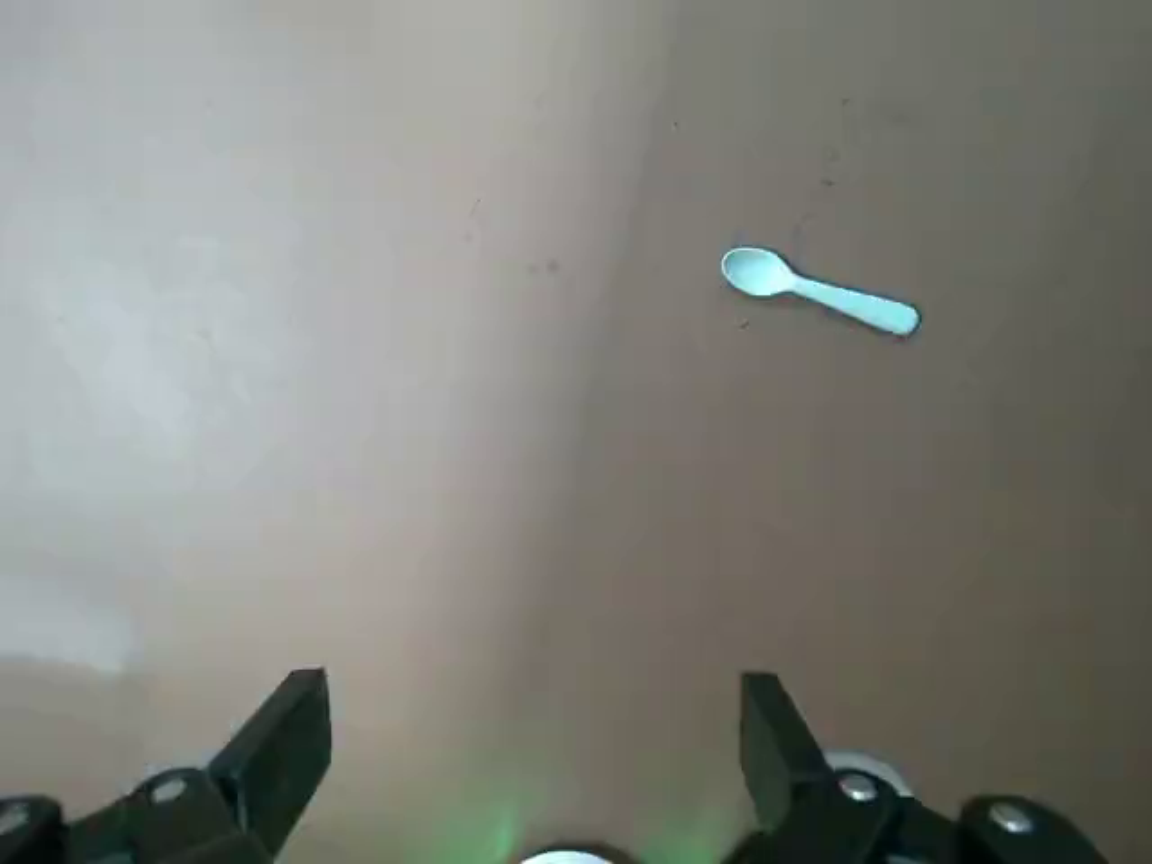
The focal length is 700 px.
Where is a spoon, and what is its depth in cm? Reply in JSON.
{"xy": [819, 294], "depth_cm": 52.4}
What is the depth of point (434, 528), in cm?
57.9
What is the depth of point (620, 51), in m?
0.49
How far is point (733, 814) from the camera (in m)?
0.63
